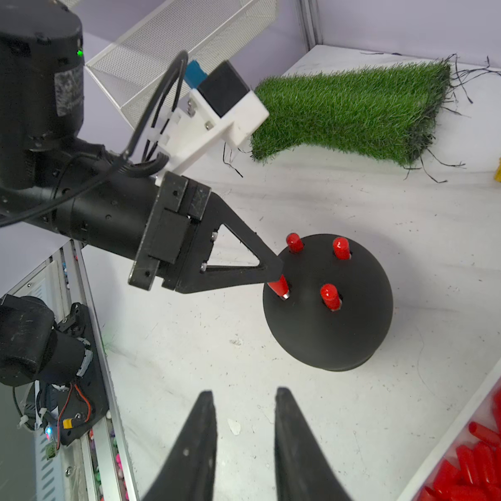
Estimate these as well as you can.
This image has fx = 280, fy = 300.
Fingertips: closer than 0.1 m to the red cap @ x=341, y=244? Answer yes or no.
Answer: no
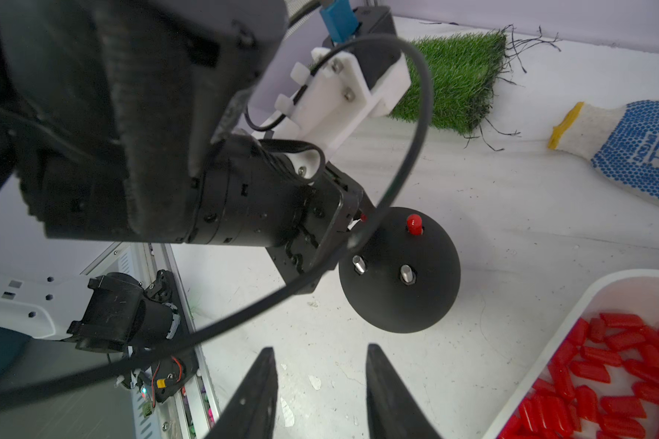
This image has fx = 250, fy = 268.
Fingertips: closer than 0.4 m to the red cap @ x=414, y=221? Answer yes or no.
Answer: yes
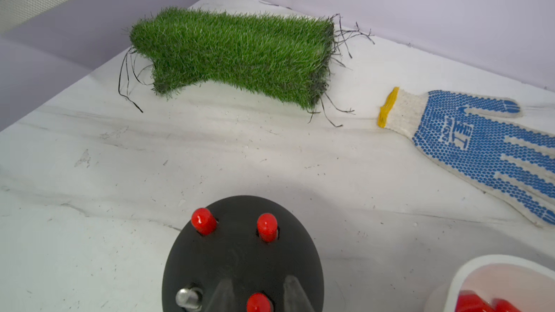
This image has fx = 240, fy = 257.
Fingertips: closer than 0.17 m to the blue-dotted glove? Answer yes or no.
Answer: no
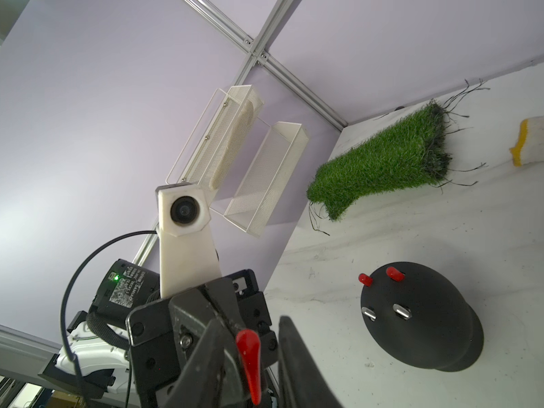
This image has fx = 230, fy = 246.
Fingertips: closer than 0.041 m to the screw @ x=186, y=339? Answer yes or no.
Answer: no
